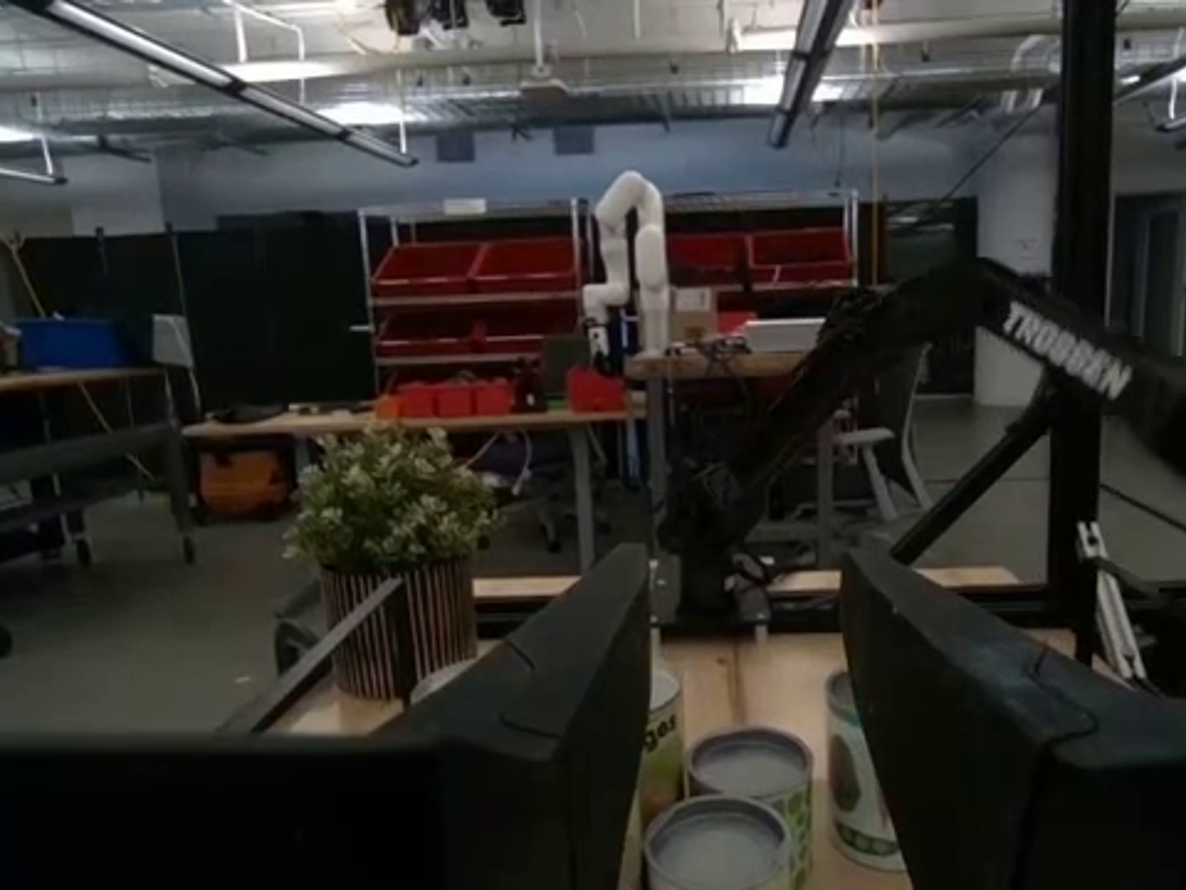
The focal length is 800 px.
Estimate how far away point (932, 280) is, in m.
0.580
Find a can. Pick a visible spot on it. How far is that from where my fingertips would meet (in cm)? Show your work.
Where the fingertips would meet: pixel (764, 593), depth ≈ 11.0 cm
Can: pixel (720, 849), depth ≈ 35.8 cm
Forward = object depth − fingertip depth = 35.8 − 11.0 = 24.8 cm
Right of the fingertips ≈ 0.3 cm
Down from the fingertips ≈ 15.9 cm
Total distance = √(forward² + right² + down²) = √(24.8² + 0.3² + 15.9²) = 29.5 cm
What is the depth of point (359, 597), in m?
0.688
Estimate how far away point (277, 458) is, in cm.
471.3
